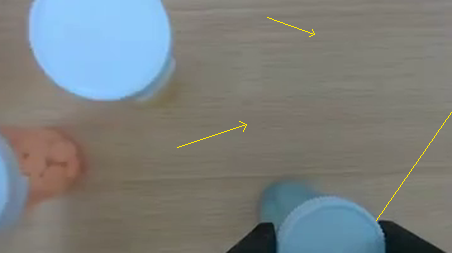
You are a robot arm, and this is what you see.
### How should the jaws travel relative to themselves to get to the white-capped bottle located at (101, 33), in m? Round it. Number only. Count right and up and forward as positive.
-0.04, 0.05, -0.02

